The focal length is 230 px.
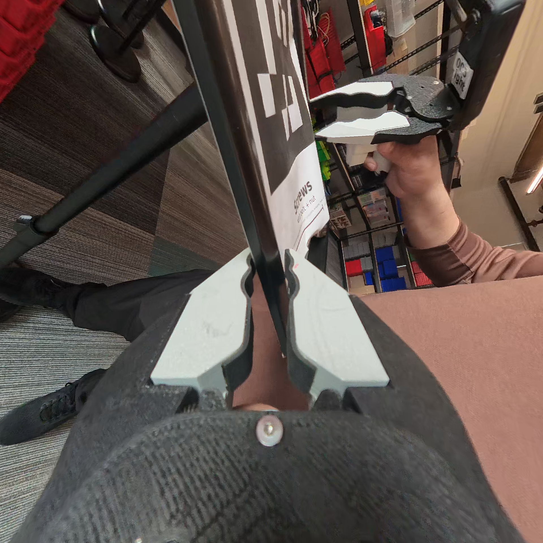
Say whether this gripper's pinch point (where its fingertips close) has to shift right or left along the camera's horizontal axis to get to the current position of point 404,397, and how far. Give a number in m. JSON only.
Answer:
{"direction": "right", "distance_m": 0.035}

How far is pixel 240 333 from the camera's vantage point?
77 millimetres

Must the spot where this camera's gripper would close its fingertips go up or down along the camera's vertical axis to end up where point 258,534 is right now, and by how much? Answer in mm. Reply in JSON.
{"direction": "down", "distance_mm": 58}

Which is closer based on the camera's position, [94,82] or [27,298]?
[27,298]

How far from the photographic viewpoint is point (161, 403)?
0.191 ft

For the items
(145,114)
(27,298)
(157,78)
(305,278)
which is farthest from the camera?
(157,78)

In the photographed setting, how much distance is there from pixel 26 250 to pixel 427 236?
2.338 ft

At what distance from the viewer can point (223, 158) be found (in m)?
0.089

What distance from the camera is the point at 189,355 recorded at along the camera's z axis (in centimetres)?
7.0

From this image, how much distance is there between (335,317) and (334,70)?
261.5 centimetres

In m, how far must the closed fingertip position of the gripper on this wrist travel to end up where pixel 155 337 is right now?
0.093

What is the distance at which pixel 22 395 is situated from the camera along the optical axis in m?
0.689

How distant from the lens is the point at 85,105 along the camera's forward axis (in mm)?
1013

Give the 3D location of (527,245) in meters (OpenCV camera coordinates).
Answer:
(3.964, -0.401, 3.526)

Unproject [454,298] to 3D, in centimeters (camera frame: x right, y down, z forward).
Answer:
(16.1, 2.3, 20.0)

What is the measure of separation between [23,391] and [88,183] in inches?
32.99

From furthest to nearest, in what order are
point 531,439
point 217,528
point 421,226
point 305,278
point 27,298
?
1. point 27,298
2. point 421,226
3. point 531,439
4. point 305,278
5. point 217,528

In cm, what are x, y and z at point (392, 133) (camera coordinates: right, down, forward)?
(13.0, -14.9, 24.6)

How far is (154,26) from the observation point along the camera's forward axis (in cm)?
148.2

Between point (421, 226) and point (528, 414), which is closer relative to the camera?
point (528, 414)

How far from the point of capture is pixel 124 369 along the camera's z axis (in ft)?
0.217

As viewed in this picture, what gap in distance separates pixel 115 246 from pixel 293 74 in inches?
42.65

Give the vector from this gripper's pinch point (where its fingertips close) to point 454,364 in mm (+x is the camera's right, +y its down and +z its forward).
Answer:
(129, 80, 8)

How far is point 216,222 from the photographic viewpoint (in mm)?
1600

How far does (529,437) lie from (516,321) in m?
0.075

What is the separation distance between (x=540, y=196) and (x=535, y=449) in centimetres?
559.9

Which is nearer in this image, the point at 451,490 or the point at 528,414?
the point at 451,490
